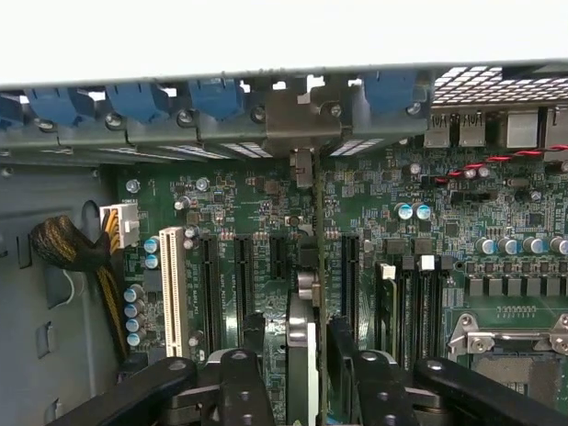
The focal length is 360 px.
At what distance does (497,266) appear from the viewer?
0.672 feet

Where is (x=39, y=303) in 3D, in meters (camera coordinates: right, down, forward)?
(-0.109, 0.040, 0.158)

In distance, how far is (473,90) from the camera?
139 mm

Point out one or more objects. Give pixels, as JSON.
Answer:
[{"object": "card", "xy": [303, 349]}]

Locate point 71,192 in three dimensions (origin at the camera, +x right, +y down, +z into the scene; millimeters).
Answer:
(-107, -10, 180)

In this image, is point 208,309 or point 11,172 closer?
point 11,172

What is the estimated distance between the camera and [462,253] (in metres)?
0.205

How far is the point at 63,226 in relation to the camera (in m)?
0.150

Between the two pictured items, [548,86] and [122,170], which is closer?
[548,86]

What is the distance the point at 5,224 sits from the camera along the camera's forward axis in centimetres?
14.0

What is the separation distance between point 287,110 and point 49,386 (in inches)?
6.57

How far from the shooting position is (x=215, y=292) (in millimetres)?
211

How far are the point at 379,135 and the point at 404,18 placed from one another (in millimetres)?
50

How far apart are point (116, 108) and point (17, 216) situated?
0.307 ft

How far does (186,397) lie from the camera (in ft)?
0.290

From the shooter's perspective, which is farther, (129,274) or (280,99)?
(129,274)

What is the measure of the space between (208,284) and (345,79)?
0.152 m

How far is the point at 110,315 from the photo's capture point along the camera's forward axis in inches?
8.14
